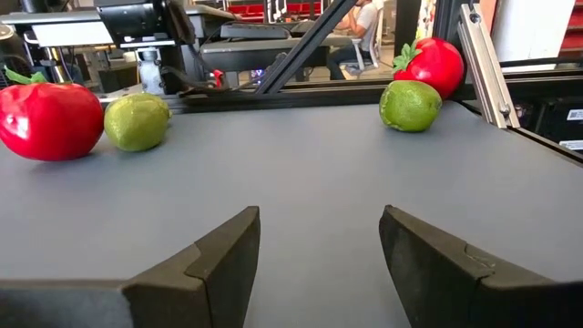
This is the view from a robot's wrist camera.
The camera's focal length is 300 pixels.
the red fruit located at column 48, row 119 distance from viewpoint: 244 millimetres
the red fruit located at column 48, row 119 to the spot at column 246, row 276 straight line: 258 millimetres
true distance the spot at column 61, row 112 to the spot at column 119, row 113: 45 millimetres
the spot at column 397, row 273 vs the spot at column 49, row 101 closest: The spot at column 397, row 273
